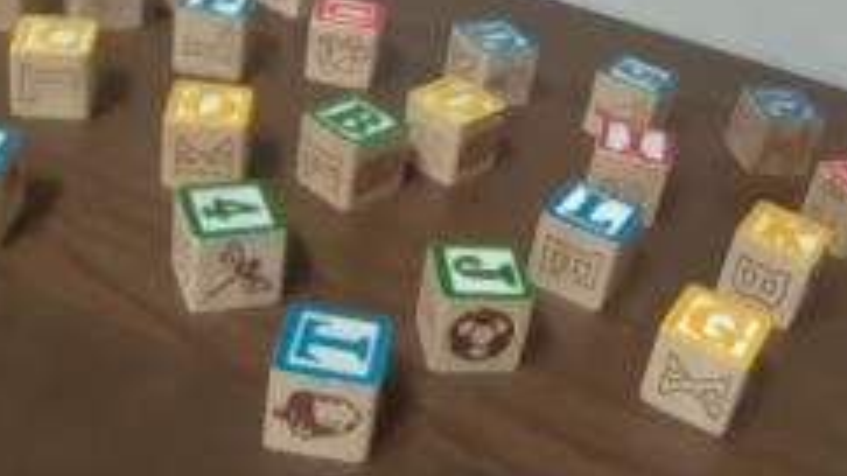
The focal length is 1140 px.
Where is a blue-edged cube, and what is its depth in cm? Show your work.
Location: (337, 341)
Opposite edges: (313, 457), (340, 309)
Apparent size = sqrt((340 - 313)^2 + (457 - 309)^2) = 150 px
True size ≈ 4.2 cm
Distance = focal length * true size / apparent size = 1140 * 4.2 / 150 = 31.9 cm
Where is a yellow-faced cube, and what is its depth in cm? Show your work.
Location: (708, 341)
Opposite edges: (677, 419), (727, 300)
Apparent size = sqrt((727 - 677)^2 + (419 - 300)^2) = 129 px
True size ≈ 4.2 cm
Distance = focal length * true size / apparent size = 1140 * 4.2 / 129 = 37.1 cm
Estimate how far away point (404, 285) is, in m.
0.401
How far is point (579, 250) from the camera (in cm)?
40.2
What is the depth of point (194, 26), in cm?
48.6
